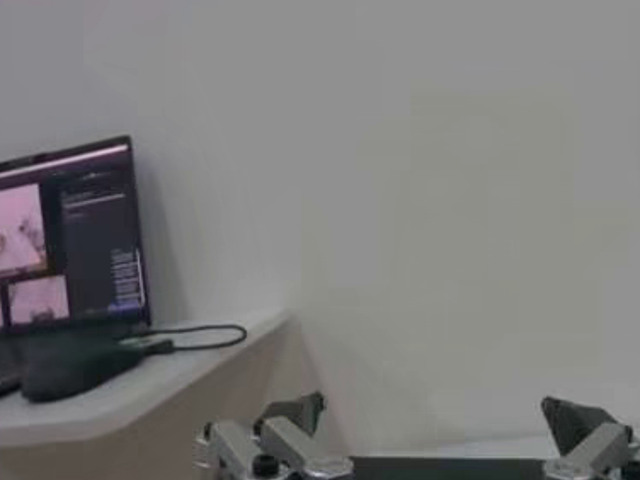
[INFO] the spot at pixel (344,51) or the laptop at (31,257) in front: spot at pixel (344,51)
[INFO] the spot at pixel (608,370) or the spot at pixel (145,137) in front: spot at pixel (608,370)
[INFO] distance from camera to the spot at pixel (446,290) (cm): 66.9
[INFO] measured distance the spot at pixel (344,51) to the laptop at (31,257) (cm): 50.5
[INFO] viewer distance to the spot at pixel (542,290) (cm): 63.0
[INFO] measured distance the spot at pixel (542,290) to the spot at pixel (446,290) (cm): 11.4
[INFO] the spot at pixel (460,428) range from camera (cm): 67.9
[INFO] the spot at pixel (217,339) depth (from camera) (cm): 60.5
